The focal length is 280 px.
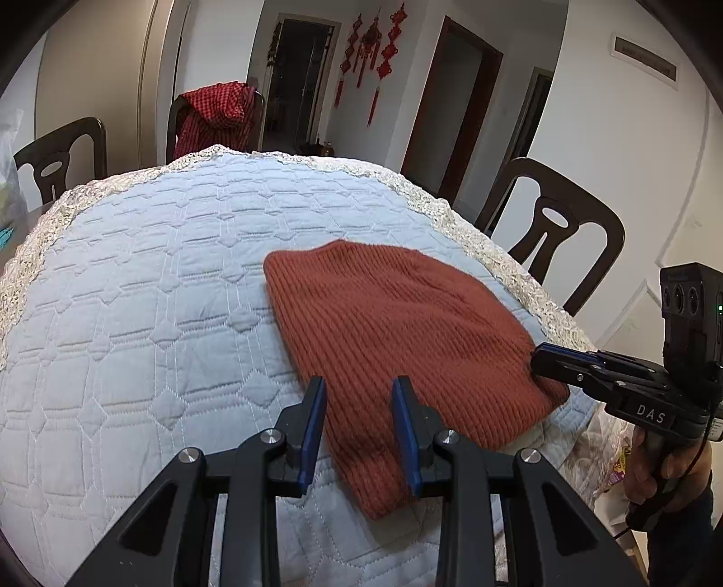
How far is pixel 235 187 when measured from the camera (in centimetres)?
36.3

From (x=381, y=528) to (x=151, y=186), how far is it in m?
0.531

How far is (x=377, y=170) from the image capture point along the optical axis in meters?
0.591

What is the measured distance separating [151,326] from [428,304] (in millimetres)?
208

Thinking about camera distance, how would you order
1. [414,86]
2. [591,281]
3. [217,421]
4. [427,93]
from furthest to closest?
[427,93], [414,86], [591,281], [217,421]

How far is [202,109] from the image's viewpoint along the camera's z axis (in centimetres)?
67.4

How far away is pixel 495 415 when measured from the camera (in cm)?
13.1

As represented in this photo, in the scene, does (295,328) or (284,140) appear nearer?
(295,328)

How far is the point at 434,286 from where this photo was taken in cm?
21.3

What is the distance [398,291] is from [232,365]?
0.126 meters

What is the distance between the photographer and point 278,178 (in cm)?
41.6

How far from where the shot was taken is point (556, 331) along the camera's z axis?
271mm

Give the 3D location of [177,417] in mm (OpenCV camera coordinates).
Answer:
(-105, 62, 129)

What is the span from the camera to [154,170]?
400 mm

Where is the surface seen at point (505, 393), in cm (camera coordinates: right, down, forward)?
(8.8, 4.9, 14.3)

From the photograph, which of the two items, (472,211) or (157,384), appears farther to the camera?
(472,211)

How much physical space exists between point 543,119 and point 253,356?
1.648 metres

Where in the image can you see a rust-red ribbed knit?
(398, 325)
